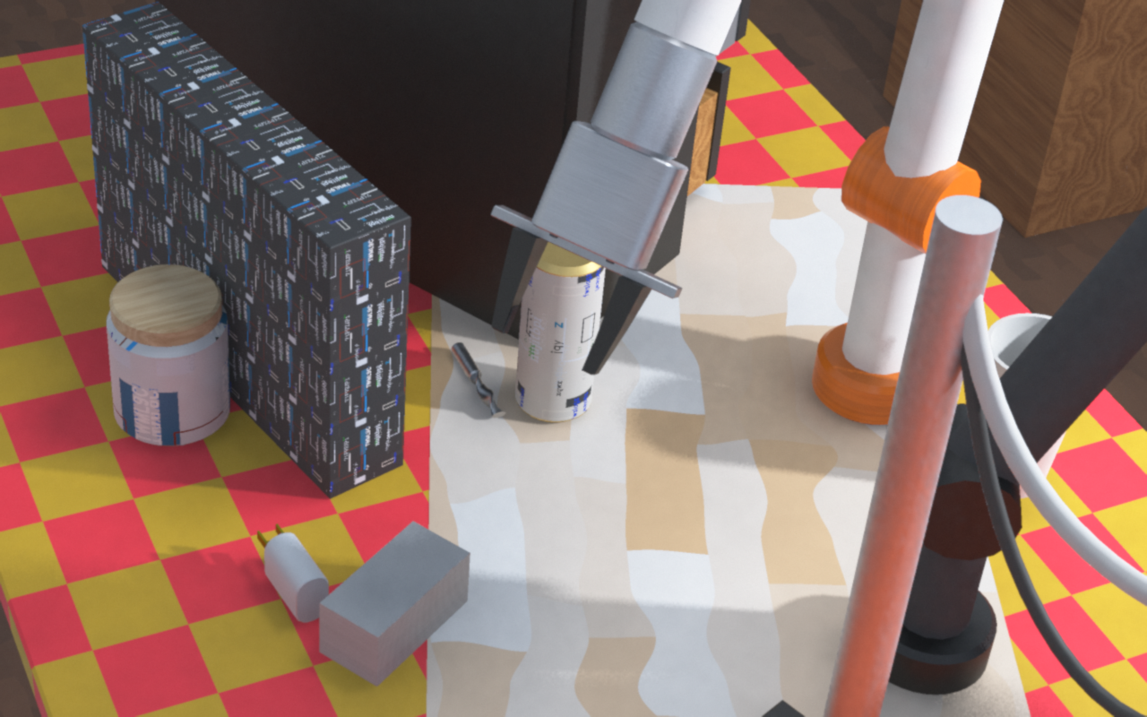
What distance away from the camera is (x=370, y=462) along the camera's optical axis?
1.402 m

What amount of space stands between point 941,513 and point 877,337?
0.267 m

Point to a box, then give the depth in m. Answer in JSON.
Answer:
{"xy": [257, 239], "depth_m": 1.342}

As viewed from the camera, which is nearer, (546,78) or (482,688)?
(482,688)

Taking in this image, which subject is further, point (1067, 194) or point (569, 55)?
point (1067, 194)

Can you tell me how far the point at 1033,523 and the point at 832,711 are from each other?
317 millimetres

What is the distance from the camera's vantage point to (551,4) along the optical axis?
4.456 feet

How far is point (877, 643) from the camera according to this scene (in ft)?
3.695

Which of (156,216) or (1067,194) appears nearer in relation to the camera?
(156,216)

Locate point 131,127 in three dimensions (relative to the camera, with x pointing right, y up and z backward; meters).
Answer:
(-0.295, 0.154, -1.434)

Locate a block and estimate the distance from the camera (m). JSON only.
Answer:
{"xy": [393, 602], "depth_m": 1.271}

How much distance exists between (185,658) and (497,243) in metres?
0.383

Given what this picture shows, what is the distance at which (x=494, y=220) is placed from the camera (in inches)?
58.68

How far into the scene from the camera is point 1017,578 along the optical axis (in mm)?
1040

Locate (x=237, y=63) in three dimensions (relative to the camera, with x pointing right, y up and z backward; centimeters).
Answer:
(-24.6, 21.6, -157.3)

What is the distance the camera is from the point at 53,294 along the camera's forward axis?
1.539 m

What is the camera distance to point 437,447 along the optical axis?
1443 mm

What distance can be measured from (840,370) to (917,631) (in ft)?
0.807

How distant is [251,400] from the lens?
1.440m
